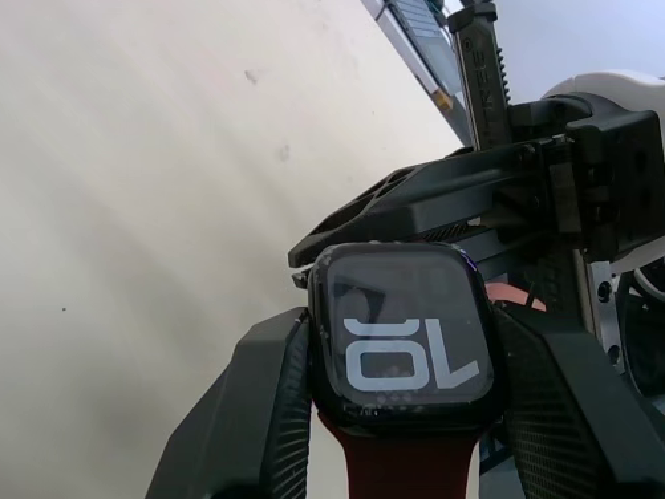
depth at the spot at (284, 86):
29.9 cm.
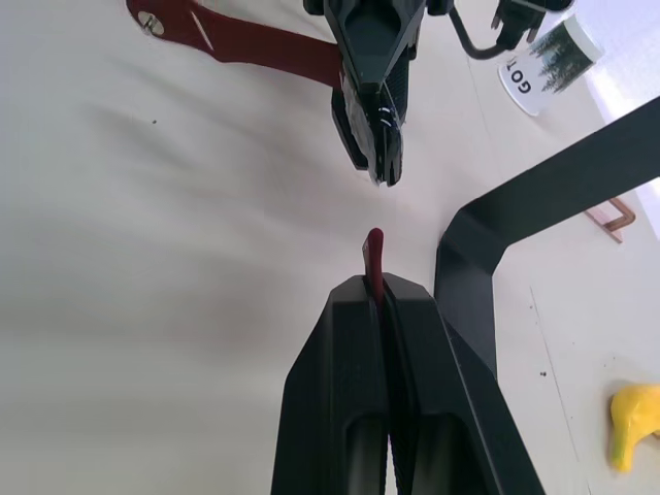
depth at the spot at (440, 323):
7.1 cm.
